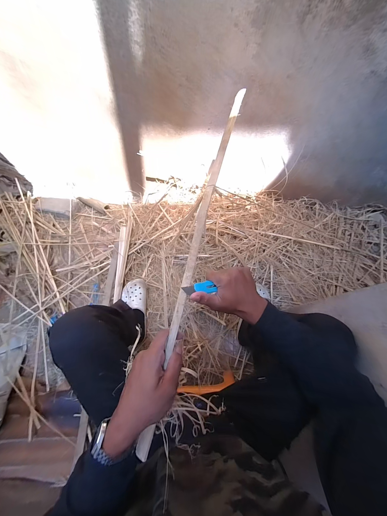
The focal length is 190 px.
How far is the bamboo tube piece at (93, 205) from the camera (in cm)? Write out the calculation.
Endpoints: (76, 197), (106, 212)
True size ≈ 18.3 cm
Size in the image = √((106 − 76)² + (212 − 197)²) = 34 px
Distance from the camera = focal length × true size / size in the image = 190 × 18.3 / 34 = 102.3 cm
